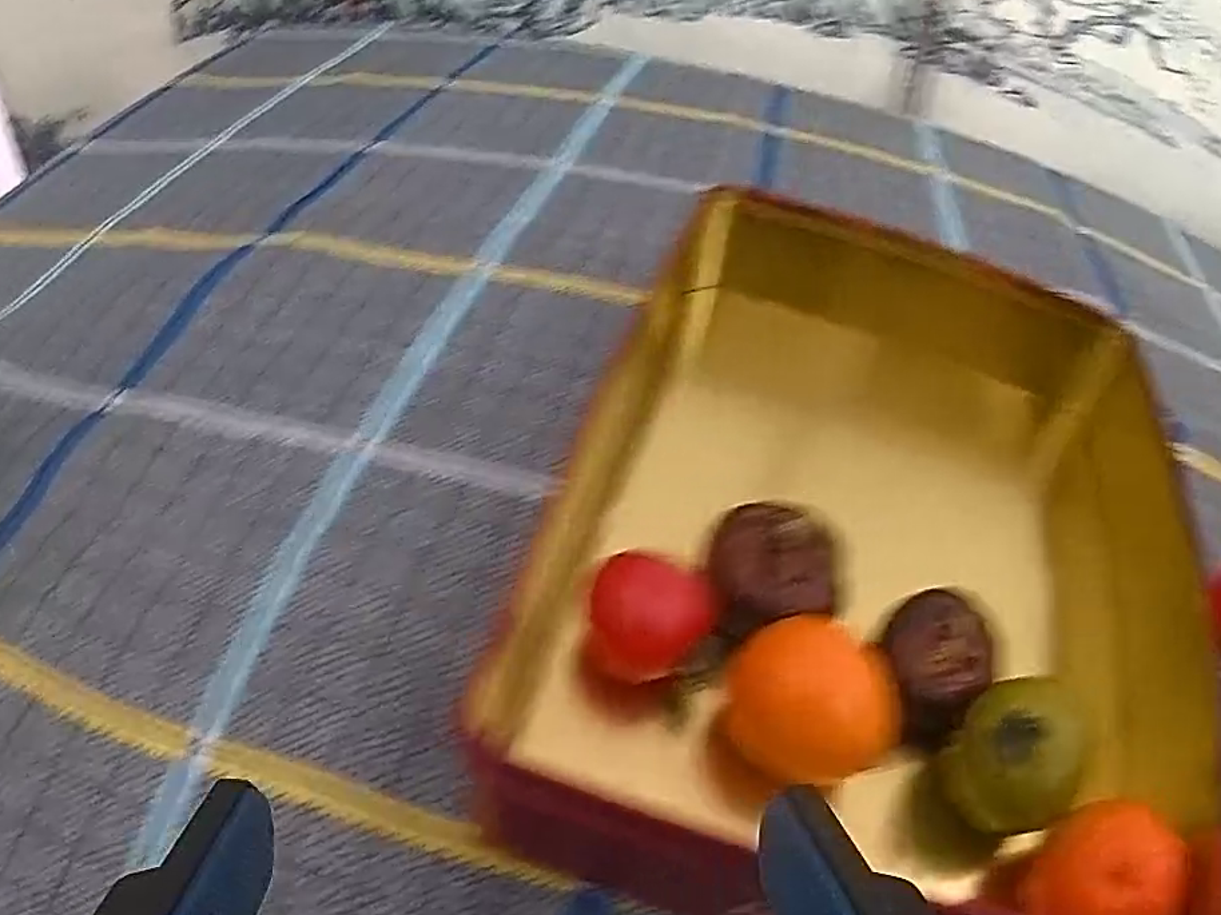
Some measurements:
On a mirror-reversed display of this view, which side of the red fruit near column 653, row 607 would the green fruit near column 1010, row 770 show up on, right or left?
left
If the wrist camera rolled 180 degrees about its lens axis, on which side of the red fruit near column 653, row 607 would the green fruit near column 1010, row 770 appear, left or right?
left
For a person standing where the camera is and facing the same way, which hand, right or left, is farther from the tangerine near column 810, row 697?
left
If the screen darkens row by row starting at the bottom, which of the green fruit near column 1010, row 770 or the red fruit near column 653, row 607 goes dark first?
the green fruit
Treating the image as a 2D array with row 0 at the bottom, is the green fruit near column 1010, row 770 in a higher-numbered row than the red fruit near column 653, row 607?
no
